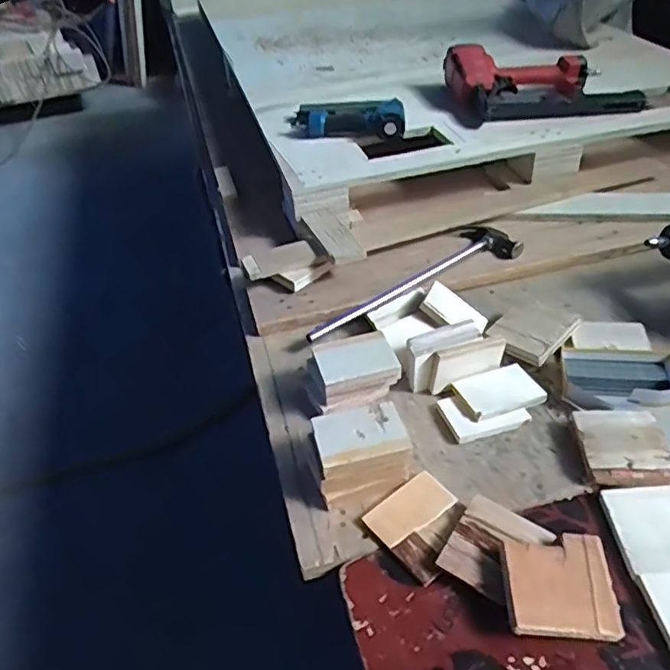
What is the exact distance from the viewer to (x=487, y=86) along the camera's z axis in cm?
106.3

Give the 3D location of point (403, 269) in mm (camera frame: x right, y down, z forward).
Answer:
(101, -96, 882)

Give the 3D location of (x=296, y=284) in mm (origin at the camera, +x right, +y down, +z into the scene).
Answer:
(-55, -72, 858)

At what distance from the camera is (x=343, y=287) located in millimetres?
858

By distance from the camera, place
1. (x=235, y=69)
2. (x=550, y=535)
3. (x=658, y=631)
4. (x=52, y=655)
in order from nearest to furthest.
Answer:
(x=658, y=631), (x=550, y=535), (x=52, y=655), (x=235, y=69)

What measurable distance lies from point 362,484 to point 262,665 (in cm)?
78.8

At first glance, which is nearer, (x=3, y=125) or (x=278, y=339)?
(x=278, y=339)

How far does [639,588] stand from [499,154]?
697mm

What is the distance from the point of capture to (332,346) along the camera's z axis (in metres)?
0.719

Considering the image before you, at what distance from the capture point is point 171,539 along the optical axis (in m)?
1.346

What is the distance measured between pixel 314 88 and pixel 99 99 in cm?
162.9

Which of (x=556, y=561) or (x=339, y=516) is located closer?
(x=556, y=561)

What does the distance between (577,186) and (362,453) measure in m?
0.667

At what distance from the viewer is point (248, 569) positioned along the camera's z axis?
1.288 m

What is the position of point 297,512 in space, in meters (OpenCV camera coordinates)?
(-0.038, 0.182, 0.615)

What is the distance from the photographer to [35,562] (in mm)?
1249

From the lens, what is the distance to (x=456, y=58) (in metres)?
1.108

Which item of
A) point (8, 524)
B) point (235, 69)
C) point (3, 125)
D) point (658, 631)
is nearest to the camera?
point (658, 631)

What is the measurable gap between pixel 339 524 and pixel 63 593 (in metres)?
0.921

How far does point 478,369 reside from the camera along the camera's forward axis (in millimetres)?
718

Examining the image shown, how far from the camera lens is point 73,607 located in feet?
4.017

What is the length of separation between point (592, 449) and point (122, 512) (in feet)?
3.529

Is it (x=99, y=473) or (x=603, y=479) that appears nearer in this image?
(x=603, y=479)
